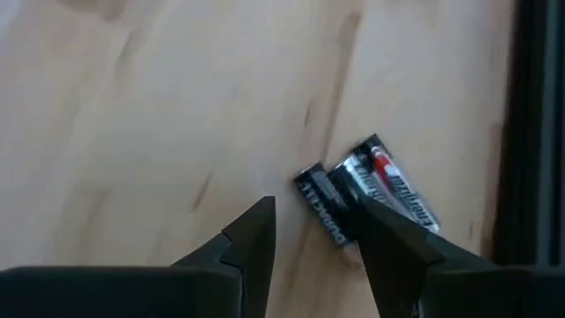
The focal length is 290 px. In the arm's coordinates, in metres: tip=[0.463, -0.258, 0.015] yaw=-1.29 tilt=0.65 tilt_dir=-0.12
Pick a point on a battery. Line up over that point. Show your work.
Battery: at (324, 199)
Where the gripper would land: (313, 209)
Offset right in the image ≈ 0.003 m
Offset up in the image ≈ 0.004 m
Image right, in the arm's axes = (cos(yaw), sin(yaw)) = (cos(-1.29), sin(-1.29)) = (0.277, -0.961)
Image up, in the arm's axes = (-sin(yaw), cos(yaw)) = (0.961, 0.277)
Move = offset right × image right + offset up × image up = 0.003 × (0.277, -0.961) + 0.004 × (0.961, 0.277) = (0.005, -0.002) m
Goal = tip + move = (0.463, -0.258) + (0.005, -0.002) = (0.468, -0.260) m
Distance to move = √(0.005² + (-0.002)²) = 0.005 m
Lined up before the move (within 0.02 m)? 0.005 < 0.02, so yes
